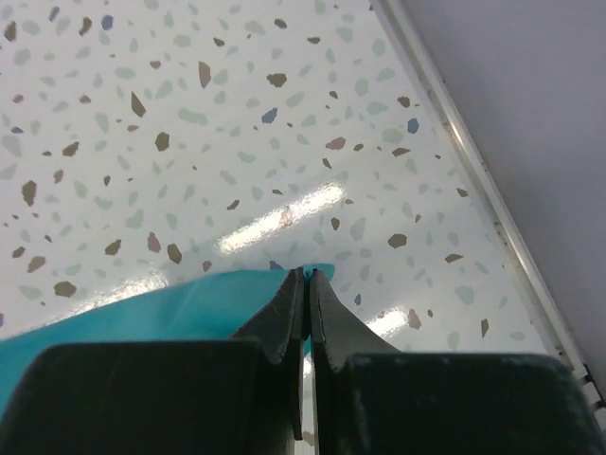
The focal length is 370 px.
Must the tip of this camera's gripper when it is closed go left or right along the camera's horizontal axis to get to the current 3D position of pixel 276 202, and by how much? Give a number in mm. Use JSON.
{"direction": "left", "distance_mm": 32}

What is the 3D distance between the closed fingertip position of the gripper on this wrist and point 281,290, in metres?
0.034

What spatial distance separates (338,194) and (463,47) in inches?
7.58

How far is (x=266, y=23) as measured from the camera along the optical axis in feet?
1.238

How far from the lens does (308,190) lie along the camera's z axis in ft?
1.221

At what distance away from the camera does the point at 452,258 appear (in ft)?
1.227

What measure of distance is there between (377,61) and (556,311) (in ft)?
1.081

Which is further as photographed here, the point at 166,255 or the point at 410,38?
the point at 410,38

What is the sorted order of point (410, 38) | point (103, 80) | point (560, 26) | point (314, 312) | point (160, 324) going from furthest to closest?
point (410, 38), point (103, 80), point (160, 324), point (560, 26), point (314, 312)

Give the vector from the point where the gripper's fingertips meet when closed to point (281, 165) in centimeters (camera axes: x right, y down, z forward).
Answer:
(-2.7, -8.6, 22.3)

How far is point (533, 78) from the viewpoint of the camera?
1.003 ft

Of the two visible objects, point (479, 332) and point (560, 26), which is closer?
point (560, 26)

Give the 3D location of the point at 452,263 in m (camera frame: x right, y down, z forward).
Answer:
(0.142, 0.031, 0.374)

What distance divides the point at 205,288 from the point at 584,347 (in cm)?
39.9

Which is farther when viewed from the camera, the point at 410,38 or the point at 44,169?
the point at 410,38

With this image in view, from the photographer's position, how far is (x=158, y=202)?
368mm

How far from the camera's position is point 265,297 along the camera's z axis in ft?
1.138

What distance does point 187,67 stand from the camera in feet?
1.225

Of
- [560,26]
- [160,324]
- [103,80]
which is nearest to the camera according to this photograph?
[560,26]

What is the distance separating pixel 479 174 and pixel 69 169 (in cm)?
42.0

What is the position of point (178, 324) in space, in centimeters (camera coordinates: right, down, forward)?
(-12.2, 8.4, 34.3)

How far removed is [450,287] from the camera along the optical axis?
373 millimetres

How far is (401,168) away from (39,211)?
0.363m

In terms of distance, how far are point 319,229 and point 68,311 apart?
0.259 metres

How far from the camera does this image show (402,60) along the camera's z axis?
0.385 meters

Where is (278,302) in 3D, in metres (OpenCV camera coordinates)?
(-0.009, 0.019, 0.105)

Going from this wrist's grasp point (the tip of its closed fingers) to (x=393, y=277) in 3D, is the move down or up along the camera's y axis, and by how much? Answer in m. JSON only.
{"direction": "down", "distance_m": 0.026}
